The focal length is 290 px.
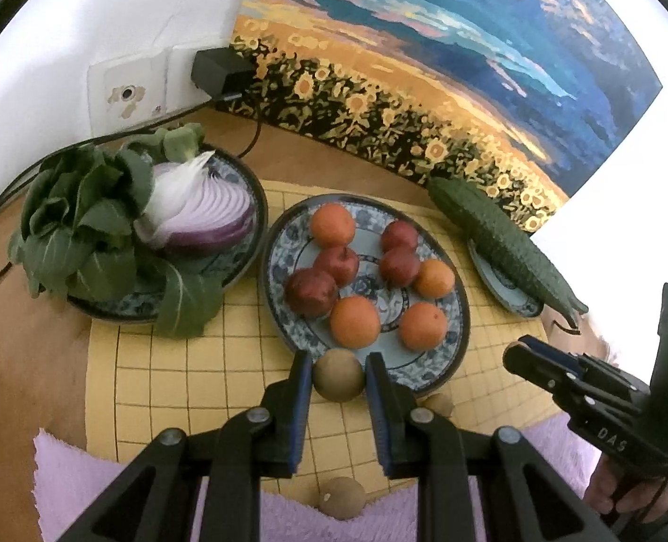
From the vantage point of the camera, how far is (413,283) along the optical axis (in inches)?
8.99

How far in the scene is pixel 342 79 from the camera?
266 millimetres

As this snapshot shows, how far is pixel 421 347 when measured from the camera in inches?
7.40

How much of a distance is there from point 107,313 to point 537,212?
0.50 metres

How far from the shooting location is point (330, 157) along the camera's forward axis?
32.2 cm

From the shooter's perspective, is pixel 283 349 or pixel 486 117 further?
pixel 486 117

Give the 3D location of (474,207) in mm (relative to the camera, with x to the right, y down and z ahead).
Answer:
(147, -68, 271)

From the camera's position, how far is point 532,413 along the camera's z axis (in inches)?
8.69

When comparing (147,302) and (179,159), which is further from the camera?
(179,159)

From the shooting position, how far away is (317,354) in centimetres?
17.2

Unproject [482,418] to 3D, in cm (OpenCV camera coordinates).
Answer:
(12.7, 12.5, 19.8)

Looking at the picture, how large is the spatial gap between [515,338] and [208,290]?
30.2cm

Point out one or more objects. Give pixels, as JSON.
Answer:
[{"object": "fruit plate", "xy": [452, 316]}]

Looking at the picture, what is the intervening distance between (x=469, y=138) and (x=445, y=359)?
257 mm

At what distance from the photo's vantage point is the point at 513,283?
0.31 metres

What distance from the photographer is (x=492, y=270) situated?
0.31 metres

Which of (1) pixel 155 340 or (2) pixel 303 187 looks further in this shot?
(2) pixel 303 187

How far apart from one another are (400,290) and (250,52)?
0.30m
